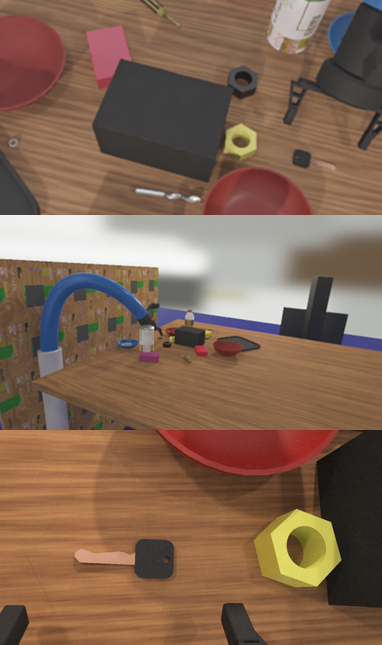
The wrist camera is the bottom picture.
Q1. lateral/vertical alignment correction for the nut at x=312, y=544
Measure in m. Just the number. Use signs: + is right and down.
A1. +0.11, -0.01

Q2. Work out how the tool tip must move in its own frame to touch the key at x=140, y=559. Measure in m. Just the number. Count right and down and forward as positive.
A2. +0.01, -0.01, +0.04

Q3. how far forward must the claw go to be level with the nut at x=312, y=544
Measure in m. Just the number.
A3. 0.05

